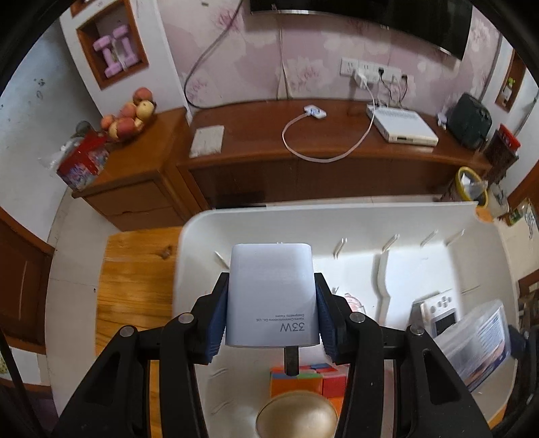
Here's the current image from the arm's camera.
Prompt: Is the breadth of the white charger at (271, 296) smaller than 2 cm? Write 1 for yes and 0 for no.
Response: 0

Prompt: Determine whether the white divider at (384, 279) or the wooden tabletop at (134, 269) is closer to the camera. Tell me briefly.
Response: The white divider, I think.

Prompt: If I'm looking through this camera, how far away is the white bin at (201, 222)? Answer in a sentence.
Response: It's about 13.7 cm away.

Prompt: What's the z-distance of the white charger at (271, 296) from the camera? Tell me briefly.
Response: Roughly 9.4 cm from the viewpoint.

